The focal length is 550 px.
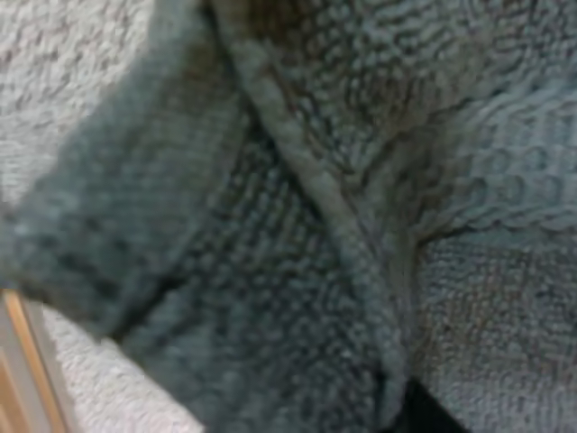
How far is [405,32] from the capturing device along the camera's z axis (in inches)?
4.33

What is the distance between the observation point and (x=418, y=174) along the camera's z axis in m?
0.126
